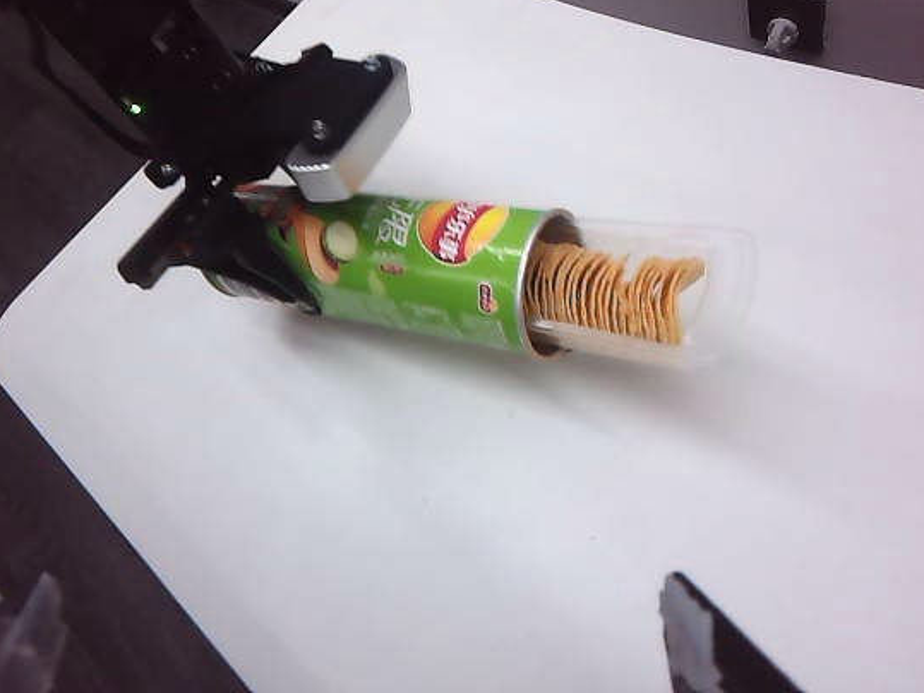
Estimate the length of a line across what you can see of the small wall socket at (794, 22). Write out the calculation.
True size: about 8.7 cm
Endpoints: (748, 14), (824, 28)
Size in pixels = sqrt((824 - 748)^2 + (28 - 14)^2) = 77 px
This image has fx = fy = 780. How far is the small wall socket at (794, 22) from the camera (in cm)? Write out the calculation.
Distance = focal length * true size / size in pixels = 780 * 8.7 / 77 = 88.1 cm
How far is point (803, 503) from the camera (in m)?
0.330
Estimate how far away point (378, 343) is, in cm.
45.2
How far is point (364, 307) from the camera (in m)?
0.379
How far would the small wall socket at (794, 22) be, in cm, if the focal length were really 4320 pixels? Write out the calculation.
Distance = focal length * true size / size in pixels = 4320 * 8.7 / 77 = 488.1 cm
